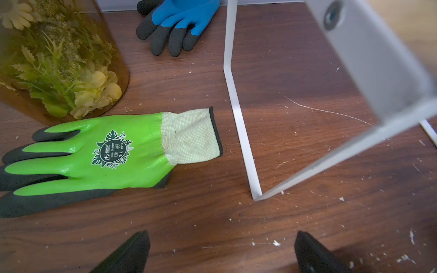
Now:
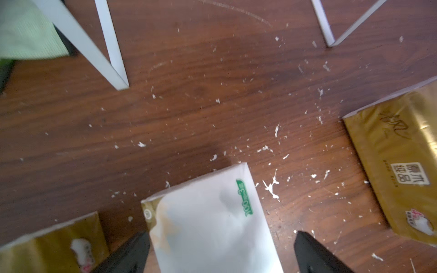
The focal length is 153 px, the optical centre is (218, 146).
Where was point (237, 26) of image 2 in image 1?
[344, 128]
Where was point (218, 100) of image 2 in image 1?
[342, 198]
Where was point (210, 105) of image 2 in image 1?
[335, 204]
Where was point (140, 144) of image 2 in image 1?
[275, 242]
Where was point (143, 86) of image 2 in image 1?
[272, 182]
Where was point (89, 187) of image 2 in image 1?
out of view
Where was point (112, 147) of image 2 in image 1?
[250, 243]
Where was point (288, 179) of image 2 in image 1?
out of view
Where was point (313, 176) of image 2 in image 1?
out of view
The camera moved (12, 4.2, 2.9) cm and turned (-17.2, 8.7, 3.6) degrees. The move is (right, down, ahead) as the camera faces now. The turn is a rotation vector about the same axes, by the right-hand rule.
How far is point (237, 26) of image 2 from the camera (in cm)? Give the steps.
Match in image 1: (344, 128)
Lens distortion: small, but non-square pixels can throw off triangulation
Estimated depth ≈ 19.9 cm
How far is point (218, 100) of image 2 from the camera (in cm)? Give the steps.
Match in image 1: (342, 198)
Lens distortion: small
Corrected for the turn = (342, 198) rotated by (17.2, -8.7, -3.6) degrees = (304, 142)
Shift in x = 304 − 218 = 86 px
Pixels from centre = 304 − 218 = 86 px
Depth = (focal length × move right − pixels from centre × move ahead) / shift = (153 × 12 − 86 × 2.9) / 86 = (1836 − 249.4) / 86 = 1586.6 / 86 = 18.4 cm
